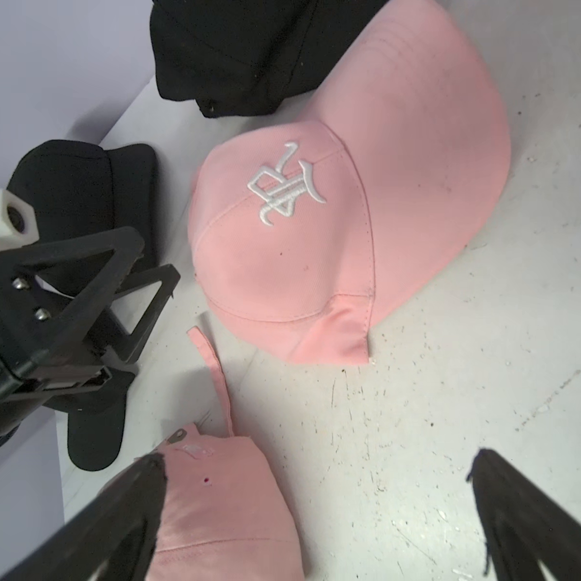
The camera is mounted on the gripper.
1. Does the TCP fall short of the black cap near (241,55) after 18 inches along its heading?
No
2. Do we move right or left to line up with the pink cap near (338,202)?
Right
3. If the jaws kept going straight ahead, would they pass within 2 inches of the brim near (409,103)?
No
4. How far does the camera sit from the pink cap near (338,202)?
7.8 inches
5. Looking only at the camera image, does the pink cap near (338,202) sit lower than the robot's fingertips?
No
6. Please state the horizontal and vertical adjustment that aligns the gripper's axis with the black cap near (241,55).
2.3 inches to the left and 4.8 inches up
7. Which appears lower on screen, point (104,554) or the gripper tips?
Point (104,554)
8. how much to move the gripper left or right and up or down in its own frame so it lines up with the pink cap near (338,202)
0.5 inches to the right and 1.6 inches up
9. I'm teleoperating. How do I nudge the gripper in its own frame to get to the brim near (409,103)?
2.0 inches to the right, 3.6 inches up and 5.5 inches forward
